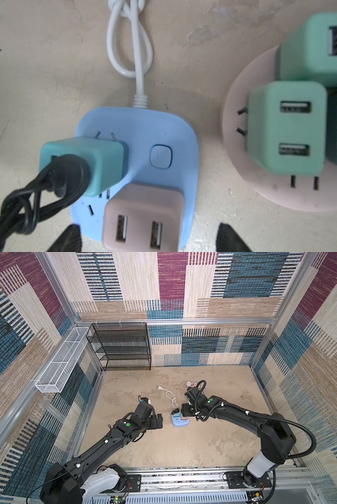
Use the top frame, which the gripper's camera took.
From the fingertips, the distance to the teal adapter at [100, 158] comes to 5 centimeters.
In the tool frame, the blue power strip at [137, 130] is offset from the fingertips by 1 centimeter to the left, 0 centimeters up and 8 centimeters forward.
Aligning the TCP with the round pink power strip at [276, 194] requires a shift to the right.
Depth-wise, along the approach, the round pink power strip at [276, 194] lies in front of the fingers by 4 centimeters.
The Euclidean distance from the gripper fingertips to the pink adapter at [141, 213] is 2 centimeters.
